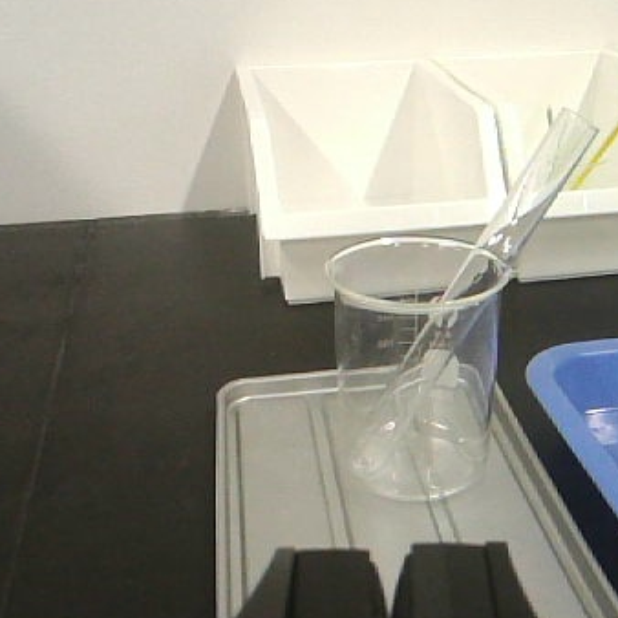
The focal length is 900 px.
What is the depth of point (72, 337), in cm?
55.2
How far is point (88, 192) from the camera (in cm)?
73.0
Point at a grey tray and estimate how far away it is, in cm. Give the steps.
Location: (282, 490)
Endpoints: (216, 486), (589, 552)
Size in the image = √((589 − 216)² + (552 − 486)²) = 379 px
Actual size ≈ 16.4 cm
Depth = focal length × actual size / size in the image = 900 × 16.4 / 379 = 38.9 cm
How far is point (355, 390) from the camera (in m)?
0.383
